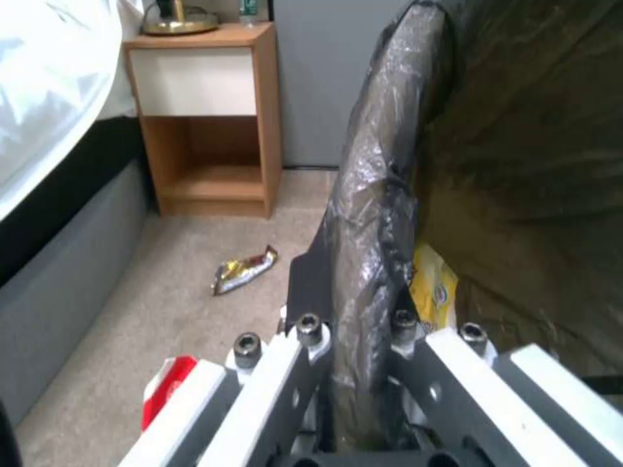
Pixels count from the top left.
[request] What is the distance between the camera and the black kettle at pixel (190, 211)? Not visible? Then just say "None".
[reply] None
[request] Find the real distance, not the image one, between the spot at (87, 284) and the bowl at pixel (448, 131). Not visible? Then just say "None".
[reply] None
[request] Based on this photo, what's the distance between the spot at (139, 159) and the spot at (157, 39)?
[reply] 29.6 centimetres
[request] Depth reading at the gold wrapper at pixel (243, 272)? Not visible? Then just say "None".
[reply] 85.4 centimetres
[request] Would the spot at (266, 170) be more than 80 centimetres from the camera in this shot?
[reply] yes
